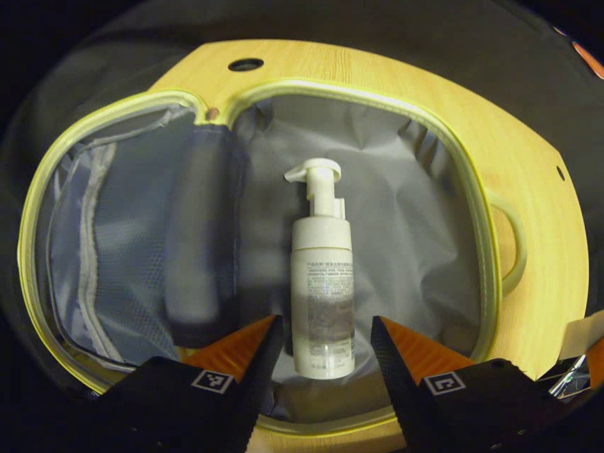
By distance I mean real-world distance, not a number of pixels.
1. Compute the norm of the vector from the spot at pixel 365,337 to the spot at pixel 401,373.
10.2 centimeters.
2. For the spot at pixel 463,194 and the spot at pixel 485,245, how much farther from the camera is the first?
2.4 centimeters.
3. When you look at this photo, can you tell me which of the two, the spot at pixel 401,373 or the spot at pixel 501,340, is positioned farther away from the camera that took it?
The spot at pixel 501,340.
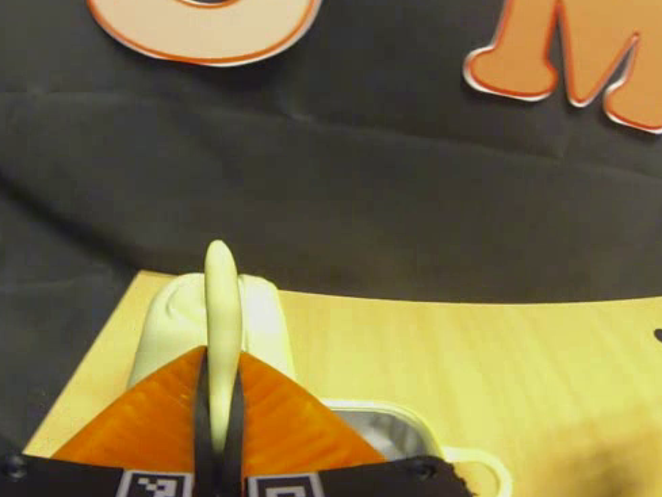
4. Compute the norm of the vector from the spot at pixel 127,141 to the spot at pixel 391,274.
44.8 centimeters.
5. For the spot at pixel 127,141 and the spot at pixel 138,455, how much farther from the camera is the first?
42.0 centimeters.
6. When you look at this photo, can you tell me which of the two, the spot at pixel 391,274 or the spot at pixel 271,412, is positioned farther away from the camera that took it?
The spot at pixel 391,274.
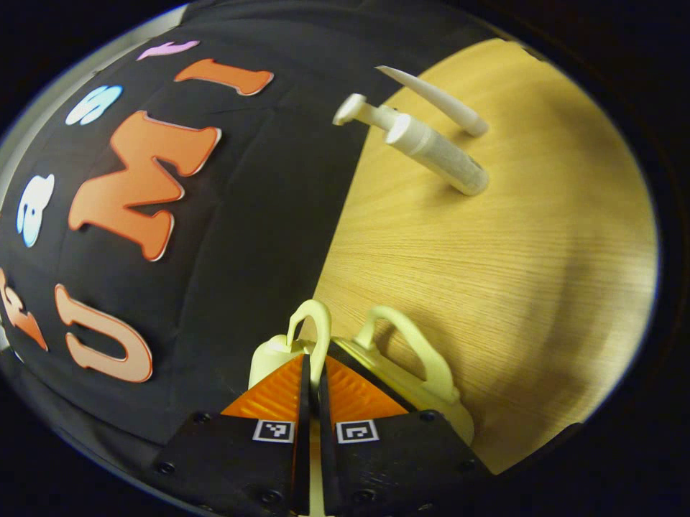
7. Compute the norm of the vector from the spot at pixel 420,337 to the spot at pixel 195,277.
46.0 centimeters.
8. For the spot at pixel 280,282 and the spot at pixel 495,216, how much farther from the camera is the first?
31.6 centimeters.
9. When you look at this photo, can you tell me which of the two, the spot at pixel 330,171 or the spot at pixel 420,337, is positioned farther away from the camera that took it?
The spot at pixel 330,171.
